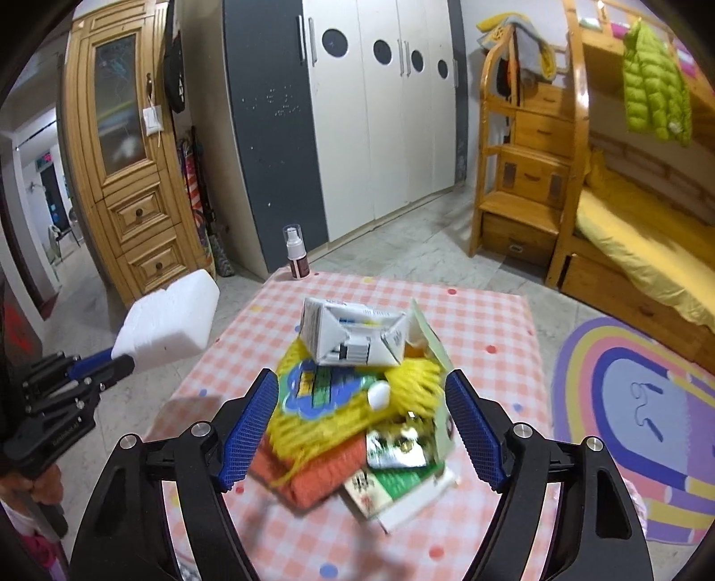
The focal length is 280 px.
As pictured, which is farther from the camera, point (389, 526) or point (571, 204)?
point (571, 204)

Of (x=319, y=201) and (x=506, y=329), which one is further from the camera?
(x=319, y=201)

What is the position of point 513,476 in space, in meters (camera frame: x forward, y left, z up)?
(0.050, -0.037, -0.042)

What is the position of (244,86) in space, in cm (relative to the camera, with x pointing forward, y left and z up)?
(71.6, 43.3, 81.0)

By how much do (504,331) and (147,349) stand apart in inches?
15.86

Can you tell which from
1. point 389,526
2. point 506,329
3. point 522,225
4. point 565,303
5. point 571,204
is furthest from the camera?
point 522,225

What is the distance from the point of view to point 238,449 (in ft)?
0.215

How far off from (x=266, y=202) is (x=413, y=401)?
1.078m

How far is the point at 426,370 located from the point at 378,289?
0.260 metres

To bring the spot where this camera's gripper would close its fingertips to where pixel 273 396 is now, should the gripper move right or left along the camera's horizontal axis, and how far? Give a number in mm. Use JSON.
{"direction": "left", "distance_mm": 36}

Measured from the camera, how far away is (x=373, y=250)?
4.753ft

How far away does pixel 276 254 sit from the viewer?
1.191 meters

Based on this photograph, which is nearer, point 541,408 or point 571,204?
point 541,408

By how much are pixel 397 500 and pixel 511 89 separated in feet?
6.695

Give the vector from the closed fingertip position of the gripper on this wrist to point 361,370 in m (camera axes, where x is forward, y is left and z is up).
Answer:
(0.069, 0.001, -0.012)

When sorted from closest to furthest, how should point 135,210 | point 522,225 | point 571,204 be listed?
point 135,210, point 571,204, point 522,225

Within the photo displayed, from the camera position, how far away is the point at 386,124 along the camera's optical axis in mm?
1345

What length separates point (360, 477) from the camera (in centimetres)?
19.4

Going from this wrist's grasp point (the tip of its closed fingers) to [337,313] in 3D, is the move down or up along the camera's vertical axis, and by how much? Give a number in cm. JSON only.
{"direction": "up", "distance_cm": 3.0}

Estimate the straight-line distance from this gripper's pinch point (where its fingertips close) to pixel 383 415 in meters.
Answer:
0.073

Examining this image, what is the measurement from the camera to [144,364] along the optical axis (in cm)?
16.2

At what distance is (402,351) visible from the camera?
0.201 meters

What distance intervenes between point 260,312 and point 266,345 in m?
0.081

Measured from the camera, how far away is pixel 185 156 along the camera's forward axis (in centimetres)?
101.7

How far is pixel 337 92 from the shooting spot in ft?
3.353

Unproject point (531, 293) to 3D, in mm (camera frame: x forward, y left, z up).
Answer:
(1061, -758, 45)

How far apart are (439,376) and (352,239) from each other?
1438mm
